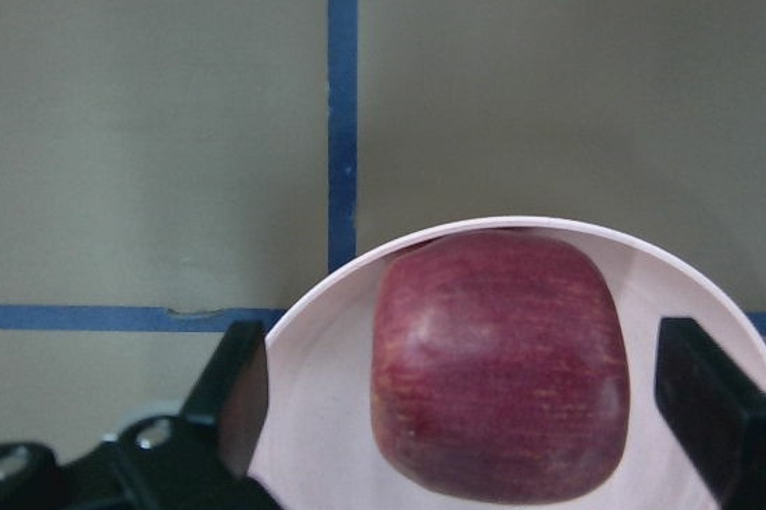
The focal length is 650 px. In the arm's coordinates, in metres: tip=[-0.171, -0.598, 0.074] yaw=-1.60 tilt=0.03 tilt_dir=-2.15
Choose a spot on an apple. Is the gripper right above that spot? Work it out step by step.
Apple: pixel (502, 388)
Spot straight below the gripper: (459, 338)
Error right in the picture ≈ 0.009 m
Error up in the picture ≈ -0.010 m
Picture right, in the arm's axes = (cos(yaw), sin(yaw)) = (cos(-1.60), sin(-1.60)) = (-0.029, -1.000)
Picture up, in the arm's axes = (-sin(yaw), cos(yaw)) = (1.000, -0.029)
Move = error right × picture right + error up × picture up = 0.009 × (-0.029, -1.000) + (-0.010) × (1.000, -0.029) = (-0.010, -0.009) m
Target = tip + move = (-0.171, -0.598) + (-0.010, -0.009) = (-0.181, -0.607) m
Length of the move = √((-0.010)² + (-0.009)²) = 0.013 m
Lined up (within 0.02 m)? 0.013 < 0.02, so yes
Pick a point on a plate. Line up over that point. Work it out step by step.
Plate: pixel (320, 462)
Spot straight below the gripper: (459, 338)
Error right in the picture ≈ -0.048 m
Error up in the picture ≈ -0.081 m
Picture right, in the arm's axes = (cos(yaw), sin(yaw)) = (cos(-1.60), sin(-1.60)) = (-0.029, -1.000)
Picture up, in the arm's axes = (-sin(yaw), cos(yaw)) = (1.000, -0.029)
Move = error right × picture right + error up × picture up = -0.048 × (-0.029, -1.000) + (-0.081) × (1.000, -0.029) = (-0.080, 0.050) m
Target = tip + move = (-0.171, -0.598) + (-0.080, 0.050) = (-0.251, -0.548) m
Length of the move = √((-0.080)² + 0.050²) = 0.094 m
Lined up before moving (within 0.02 m)? 0.094 ≥ 0.02, so no
